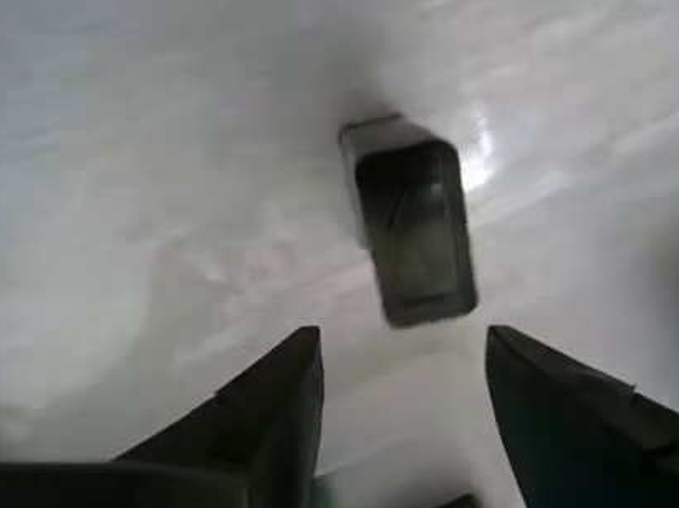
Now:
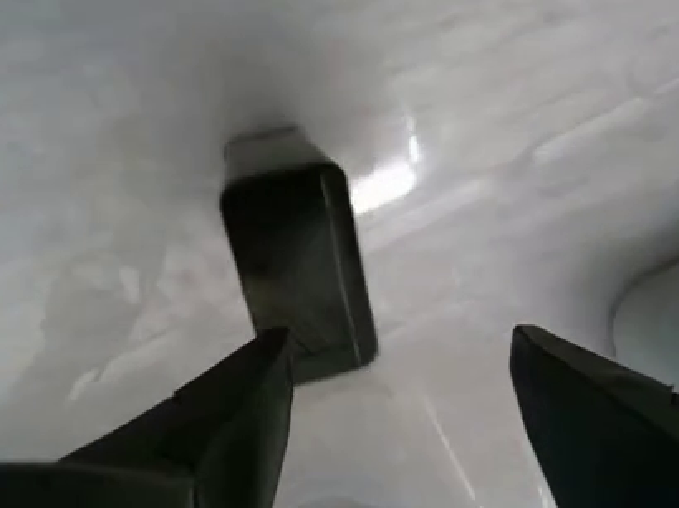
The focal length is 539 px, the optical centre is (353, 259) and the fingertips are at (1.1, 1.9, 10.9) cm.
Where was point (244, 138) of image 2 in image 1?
[354, 125]
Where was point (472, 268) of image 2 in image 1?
[558, 242]
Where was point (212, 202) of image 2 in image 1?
[332, 176]
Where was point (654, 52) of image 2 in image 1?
out of view
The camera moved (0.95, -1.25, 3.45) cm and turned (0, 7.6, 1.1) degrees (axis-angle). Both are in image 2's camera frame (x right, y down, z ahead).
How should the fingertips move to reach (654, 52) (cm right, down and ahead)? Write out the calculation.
Match in image 1: out of view, so can't triangulate
Depth ≈ 22.4 cm
Right of the camera ≈ 12.7 cm
Down from the camera ≈ -8.7 cm
From the fingertips = (right, down, depth) - fingertips = (12.7, -8.7, 22.4) - (1.1, 1.9, 10.9) = (11.6, -10.6, 11.5) cm
Is that point where the fingertips would close? no
